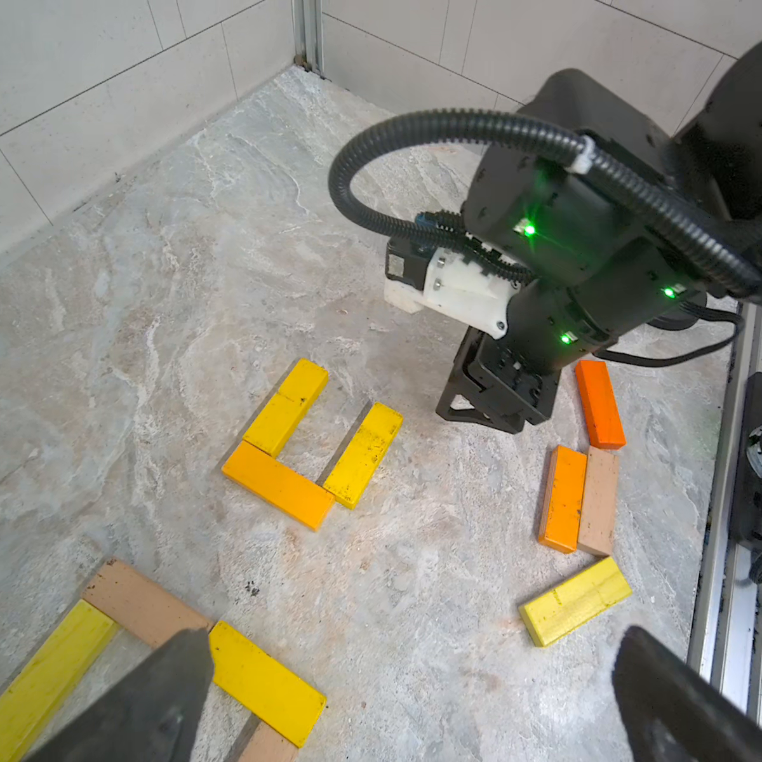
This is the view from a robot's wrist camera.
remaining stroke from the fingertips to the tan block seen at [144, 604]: 13.8 cm.
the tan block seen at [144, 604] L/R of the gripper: Left.
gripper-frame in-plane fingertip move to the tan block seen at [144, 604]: 18.3 cm left / 16.1 cm down.
